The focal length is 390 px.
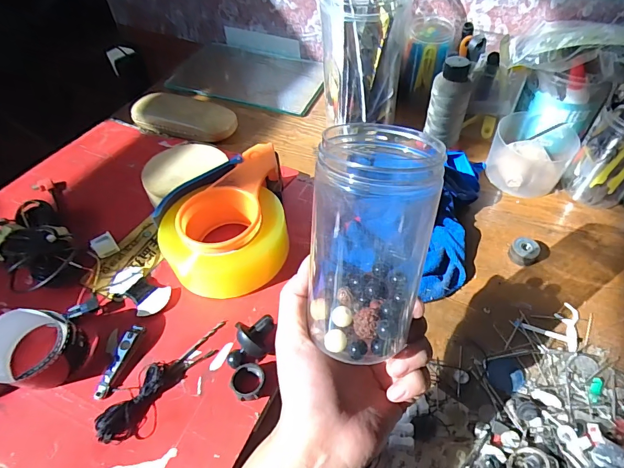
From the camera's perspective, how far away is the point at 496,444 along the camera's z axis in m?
0.297

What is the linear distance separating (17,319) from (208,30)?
617 mm

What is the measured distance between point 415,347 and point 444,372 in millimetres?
123

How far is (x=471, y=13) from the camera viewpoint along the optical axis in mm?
533

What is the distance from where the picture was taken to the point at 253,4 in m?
0.683

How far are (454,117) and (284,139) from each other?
24.0 cm

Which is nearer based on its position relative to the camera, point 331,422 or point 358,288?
point 331,422

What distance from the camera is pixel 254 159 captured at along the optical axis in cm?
43.5

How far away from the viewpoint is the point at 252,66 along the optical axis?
30.36 inches

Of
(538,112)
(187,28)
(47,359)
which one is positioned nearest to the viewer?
(47,359)

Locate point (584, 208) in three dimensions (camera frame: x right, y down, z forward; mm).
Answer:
(343, -31, 461)

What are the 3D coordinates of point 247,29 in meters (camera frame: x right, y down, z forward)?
(-0.115, -0.370, 0.720)

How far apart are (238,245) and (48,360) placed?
0.169 metres

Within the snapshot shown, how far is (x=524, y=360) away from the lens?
34.3cm

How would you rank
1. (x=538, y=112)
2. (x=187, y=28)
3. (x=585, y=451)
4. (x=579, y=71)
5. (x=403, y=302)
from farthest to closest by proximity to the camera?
1. (x=187, y=28)
2. (x=538, y=112)
3. (x=579, y=71)
4. (x=585, y=451)
5. (x=403, y=302)

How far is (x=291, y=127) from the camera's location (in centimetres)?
59.9

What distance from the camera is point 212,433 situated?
1.015ft

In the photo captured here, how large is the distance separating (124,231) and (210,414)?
0.240 m

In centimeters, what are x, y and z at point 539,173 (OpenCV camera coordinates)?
(29.0, -7.7, 47.3)

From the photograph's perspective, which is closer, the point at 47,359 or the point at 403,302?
the point at 403,302

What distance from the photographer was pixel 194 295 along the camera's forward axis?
0.395 m

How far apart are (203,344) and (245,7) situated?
0.596 m

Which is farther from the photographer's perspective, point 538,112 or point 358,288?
point 538,112
